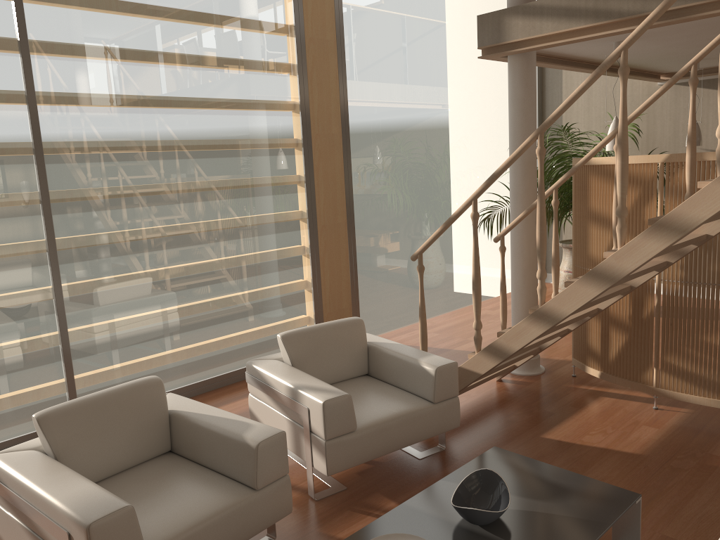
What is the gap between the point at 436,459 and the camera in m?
3.56

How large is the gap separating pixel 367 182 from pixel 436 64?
1.60 meters

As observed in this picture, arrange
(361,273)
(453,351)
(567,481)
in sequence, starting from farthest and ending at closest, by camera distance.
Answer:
(361,273) → (453,351) → (567,481)

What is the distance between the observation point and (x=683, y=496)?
3037 millimetres

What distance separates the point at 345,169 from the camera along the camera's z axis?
569cm

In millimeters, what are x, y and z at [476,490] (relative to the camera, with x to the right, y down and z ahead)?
(472, 894, 2528)

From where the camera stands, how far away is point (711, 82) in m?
6.60

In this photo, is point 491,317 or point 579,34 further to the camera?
point 491,317

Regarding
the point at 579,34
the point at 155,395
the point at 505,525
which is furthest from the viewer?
the point at 579,34

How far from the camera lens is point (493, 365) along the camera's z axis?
360 centimetres

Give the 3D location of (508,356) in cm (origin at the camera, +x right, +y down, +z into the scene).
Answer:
(84, 49, 351)

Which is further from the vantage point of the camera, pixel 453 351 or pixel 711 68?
pixel 711 68

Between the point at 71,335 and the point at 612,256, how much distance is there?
3340mm

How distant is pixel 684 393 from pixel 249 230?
331 cm

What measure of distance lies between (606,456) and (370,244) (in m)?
3.12

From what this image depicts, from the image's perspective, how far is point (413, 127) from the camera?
632cm

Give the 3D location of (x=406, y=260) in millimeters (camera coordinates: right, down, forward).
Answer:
(481, -98, 6415)

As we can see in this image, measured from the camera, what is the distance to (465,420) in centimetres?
406

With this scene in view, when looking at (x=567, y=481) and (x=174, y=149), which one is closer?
(x=567, y=481)

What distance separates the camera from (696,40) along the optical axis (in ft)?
15.7

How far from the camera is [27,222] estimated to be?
3883 millimetres

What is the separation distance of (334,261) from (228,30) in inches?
83.8

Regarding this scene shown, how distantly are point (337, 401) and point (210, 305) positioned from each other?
2116mm
